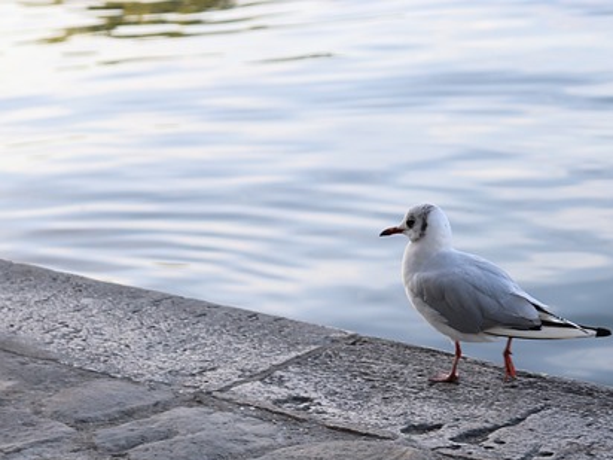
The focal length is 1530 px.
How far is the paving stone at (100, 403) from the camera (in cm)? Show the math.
Edges: (51, 416), (166, 389)
True size ≈ 30.5 cm
Size in pixels = √((166 − 51)² + (416 − 389)²) = 118 px
Depth = focal length × true size / size in pixels = 1530 × 30.5 / 118 = 395.5 cm
